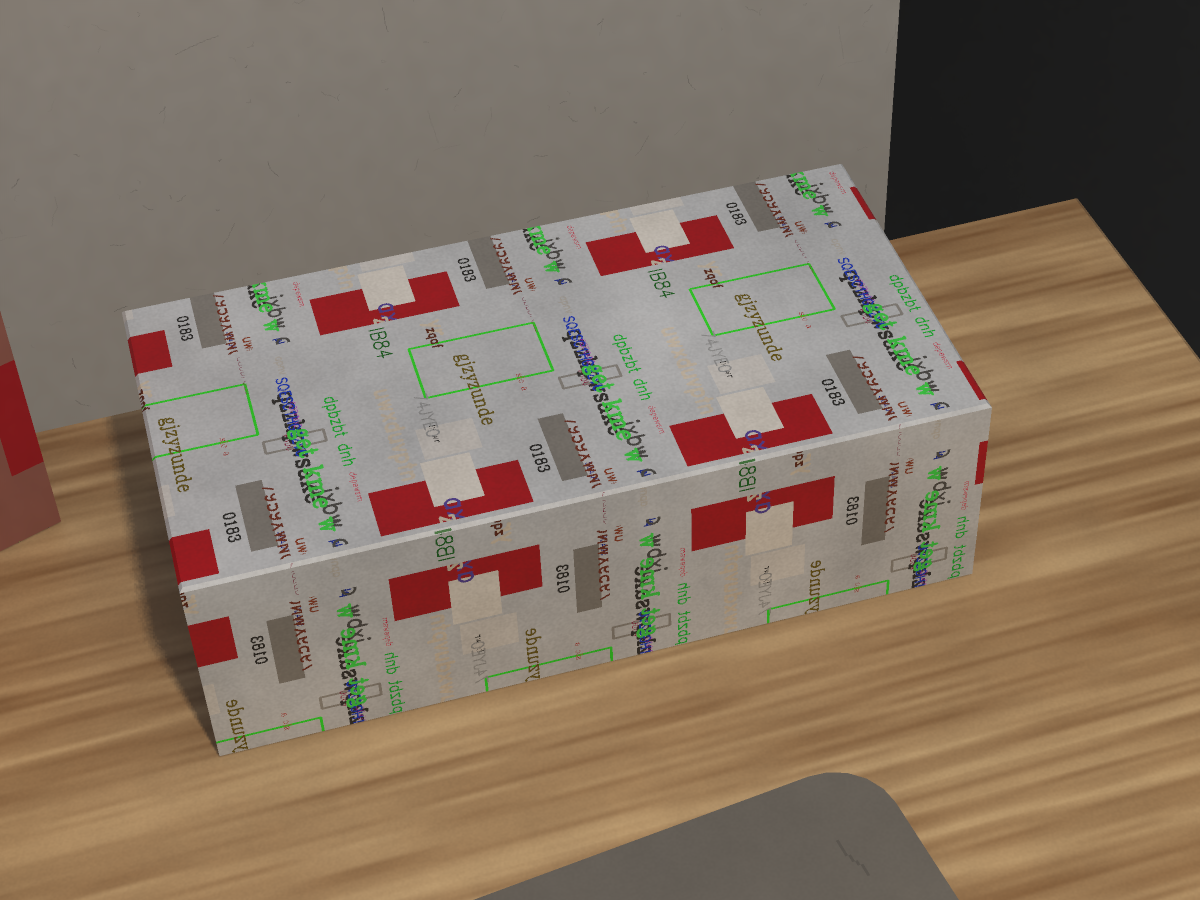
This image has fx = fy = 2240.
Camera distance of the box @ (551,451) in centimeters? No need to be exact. 49 cm
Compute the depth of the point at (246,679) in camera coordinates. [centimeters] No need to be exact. 49 cm
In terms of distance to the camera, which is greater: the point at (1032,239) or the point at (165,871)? the point at (1032,239)
